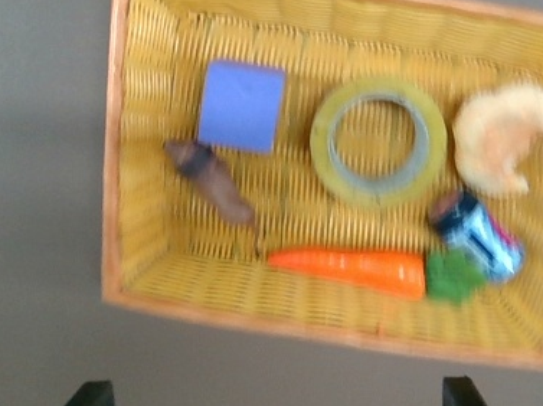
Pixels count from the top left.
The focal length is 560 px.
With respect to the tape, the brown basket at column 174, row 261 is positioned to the left in the frame.
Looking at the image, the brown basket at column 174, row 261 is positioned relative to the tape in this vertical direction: down.
